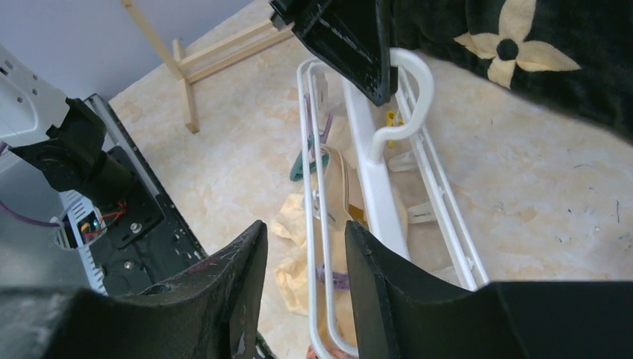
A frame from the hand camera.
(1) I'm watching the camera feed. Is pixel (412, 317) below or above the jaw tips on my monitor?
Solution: Below.
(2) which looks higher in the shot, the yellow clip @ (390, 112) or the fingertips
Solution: The yellow clip @ (390, 112).
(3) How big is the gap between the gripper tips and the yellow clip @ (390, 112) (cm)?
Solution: 31.6 cm.
